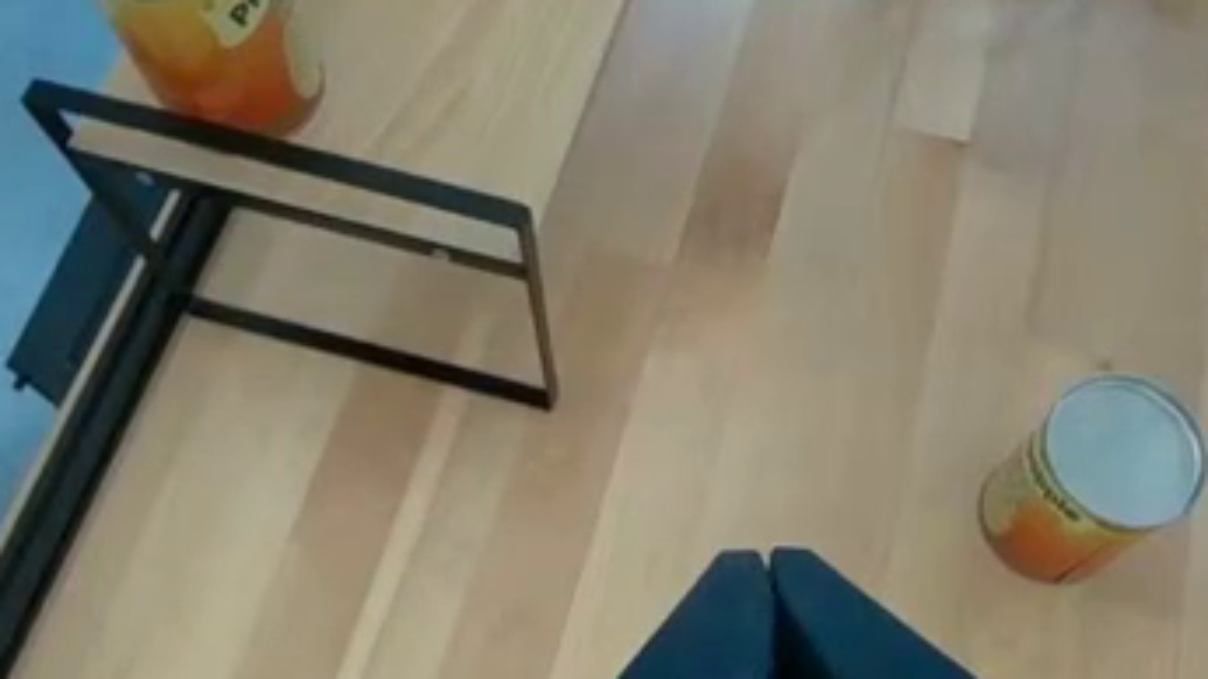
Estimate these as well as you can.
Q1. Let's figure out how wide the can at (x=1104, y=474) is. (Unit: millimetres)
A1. 58mm

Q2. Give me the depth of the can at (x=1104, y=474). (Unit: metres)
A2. 0.465m

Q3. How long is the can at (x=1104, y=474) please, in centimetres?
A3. 10.7cm

